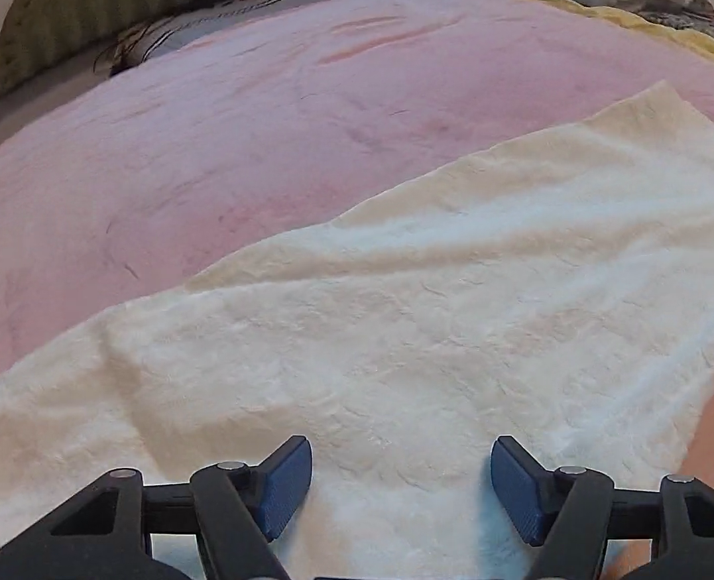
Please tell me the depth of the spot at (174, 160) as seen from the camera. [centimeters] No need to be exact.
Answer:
about 34 cm
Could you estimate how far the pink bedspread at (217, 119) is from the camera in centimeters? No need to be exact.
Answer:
about 38 cm
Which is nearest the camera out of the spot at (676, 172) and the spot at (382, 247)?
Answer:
the spot at (382, 247)
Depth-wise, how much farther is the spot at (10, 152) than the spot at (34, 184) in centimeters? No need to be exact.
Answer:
about 9 cm
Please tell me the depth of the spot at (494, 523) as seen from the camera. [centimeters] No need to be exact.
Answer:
about 13 cm
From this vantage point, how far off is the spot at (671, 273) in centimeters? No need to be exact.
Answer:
about 19 cm
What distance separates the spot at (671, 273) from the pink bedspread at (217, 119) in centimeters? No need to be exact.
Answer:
about 35 cm
